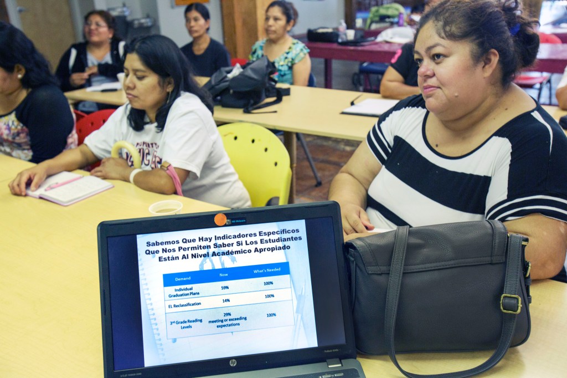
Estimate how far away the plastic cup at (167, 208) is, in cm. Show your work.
Opposite edges: (148, 208), (183, 206)
Physical span across the view ~ 10.5 cm
Span in the image = sqrt((183 - 148)**2 + (208 - 206)**2) = 35 px
Focal length ~ 500 px
Distance from the camera = focal length * physical span / span in the image = 500 * 10.5 / 35 = 150.0 cm
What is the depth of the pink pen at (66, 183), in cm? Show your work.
Opposite edges: (44, 189), (83, 176)
Physical span across the view ~ 14.5 cm
Span in the image = sqrt((83 - 44)**2 + (189 - 176)**2) = 41 px
Distance from the camera = focal length * physical span / span in the image = 500 * 14.5 / 41 = 176.8 cm
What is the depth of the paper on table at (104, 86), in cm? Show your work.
Opposite edges: (86, 88), (121, 86)
Physical span across the view ~ 25.9 cm
Span in the image = sqrt((121 - 86)**2 + (88 - 86)**2) = 35 px
Distance from the camera = focal length * physical span / span in the image = 500 * 25.9 / 35 = 370.0 cm
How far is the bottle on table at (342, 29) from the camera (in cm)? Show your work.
Opposite edges: (341, 19), (342, 41)
Physical span across the view ~ 24.0 cm
Span in the image = sqrt((342 - 341)**2 + (41 - 19)**2) = 22 px
Distance from the camera = focal length * physical span / span in the image = 500 * 24.0 / 22 = 545.5 cm
